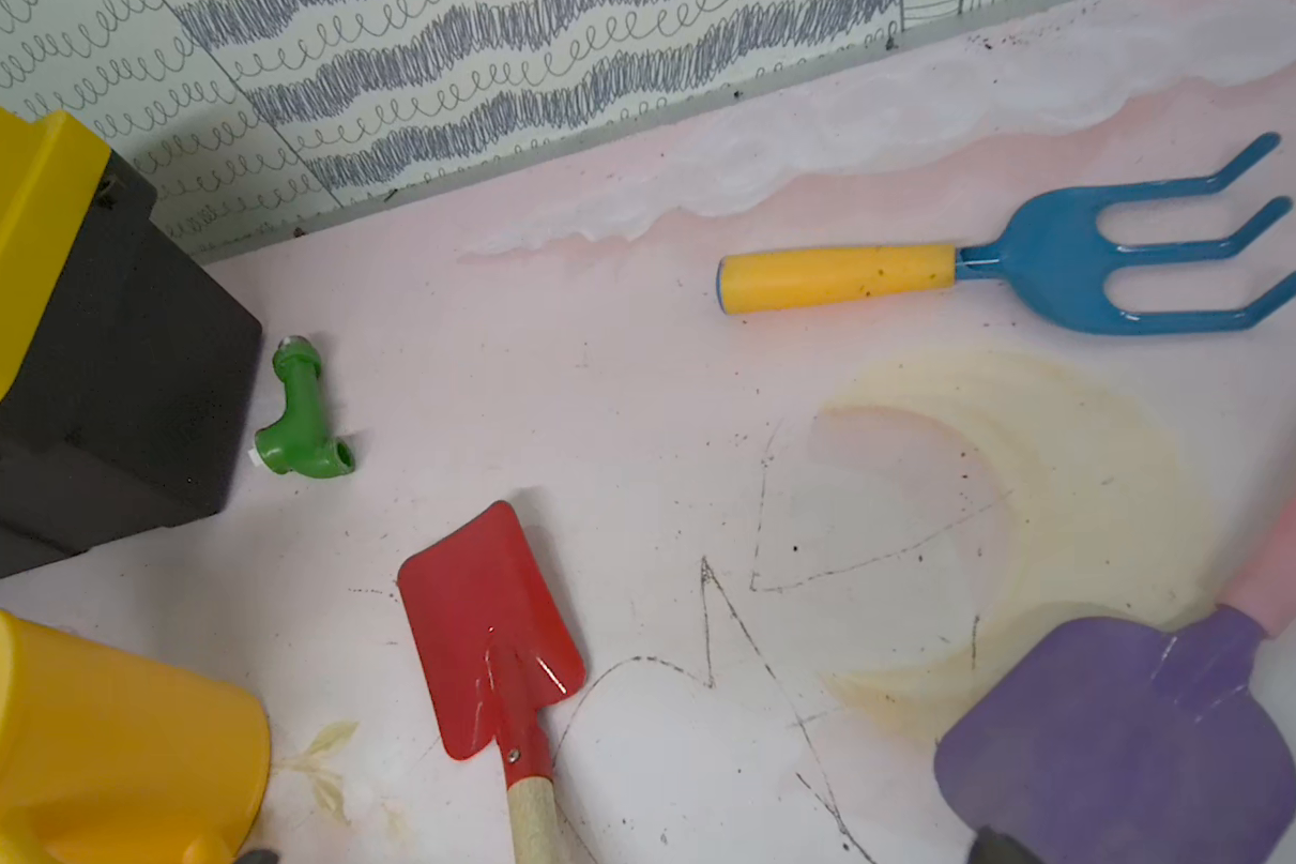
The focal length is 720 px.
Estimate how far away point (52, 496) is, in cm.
39.0
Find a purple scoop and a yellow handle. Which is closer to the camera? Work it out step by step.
Purple scoop: at (1117, 754), depth ≈ 21.8 cm
Yellow handle: at (761, 282), depth ≈ 32.8 cm
Comparison: 21.8 < 32.8
Closer to the camera: purple scoop
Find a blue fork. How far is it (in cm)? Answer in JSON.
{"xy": [1053, 255], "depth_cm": 29.4}
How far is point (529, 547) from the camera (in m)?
0.32
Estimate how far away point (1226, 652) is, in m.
0.22
